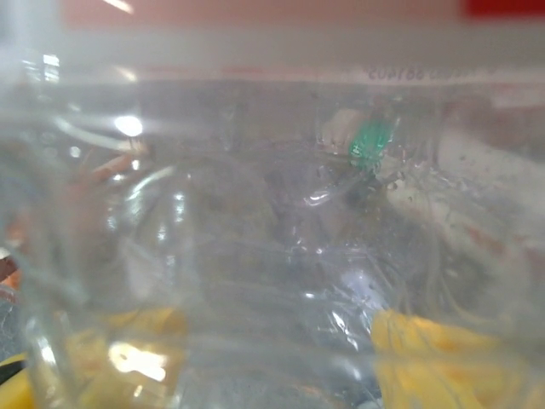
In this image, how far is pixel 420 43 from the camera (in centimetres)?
38.4

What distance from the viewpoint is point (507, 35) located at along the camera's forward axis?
372 mm

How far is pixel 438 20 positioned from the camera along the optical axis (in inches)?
16.18

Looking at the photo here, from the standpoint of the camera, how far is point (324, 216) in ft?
0.620

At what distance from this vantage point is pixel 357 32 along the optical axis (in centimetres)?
40.9

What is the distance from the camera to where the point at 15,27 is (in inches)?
18.70
